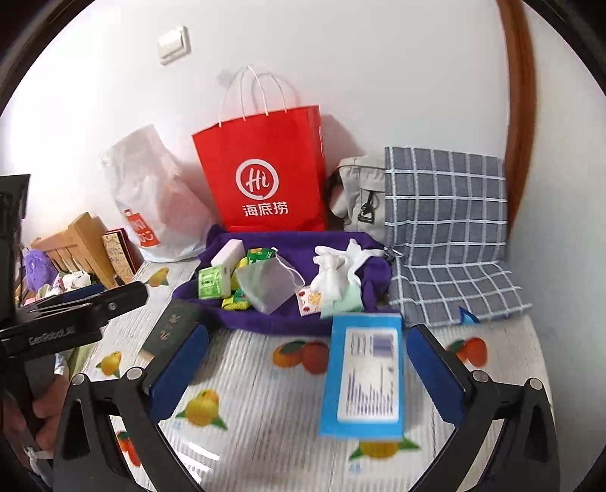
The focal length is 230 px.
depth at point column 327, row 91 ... 39.4 cm.
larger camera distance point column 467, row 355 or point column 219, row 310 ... Point column 219, row 310.
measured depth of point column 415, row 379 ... 26.0 cm.
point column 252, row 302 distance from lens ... 34.3 cm.
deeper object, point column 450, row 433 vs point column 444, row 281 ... Point column 444, row 281.
